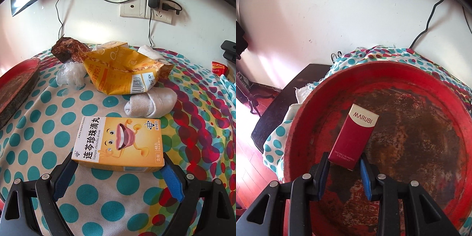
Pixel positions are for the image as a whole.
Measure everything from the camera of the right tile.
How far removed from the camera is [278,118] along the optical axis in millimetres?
348

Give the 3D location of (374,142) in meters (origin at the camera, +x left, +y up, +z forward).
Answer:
(-0.028, -0.033, 0.147)

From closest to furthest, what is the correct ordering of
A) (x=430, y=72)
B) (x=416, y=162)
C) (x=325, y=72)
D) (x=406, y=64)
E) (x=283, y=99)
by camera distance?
(x=416, y=162) < (x=406, y=64) < (x=430, y=72) < (x=283, y=99) < (x=325, y=72)

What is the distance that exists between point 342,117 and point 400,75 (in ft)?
0.493

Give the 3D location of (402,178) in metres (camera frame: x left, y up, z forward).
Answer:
(-0.064, -0.077, 0.119)

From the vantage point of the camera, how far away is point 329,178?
12.0 centimetres

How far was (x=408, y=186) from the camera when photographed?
62 mm

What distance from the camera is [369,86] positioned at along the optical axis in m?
0.203

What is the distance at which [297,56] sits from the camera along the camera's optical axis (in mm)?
531

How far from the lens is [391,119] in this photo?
167mm

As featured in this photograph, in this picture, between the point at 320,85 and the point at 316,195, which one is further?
the point at 320,85

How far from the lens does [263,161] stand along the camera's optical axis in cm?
23.2

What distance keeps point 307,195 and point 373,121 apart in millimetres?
84

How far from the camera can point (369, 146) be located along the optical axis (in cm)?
14.4

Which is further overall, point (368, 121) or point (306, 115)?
point (306, 115)

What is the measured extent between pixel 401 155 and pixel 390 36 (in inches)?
15.08

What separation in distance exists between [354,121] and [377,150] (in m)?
0.062
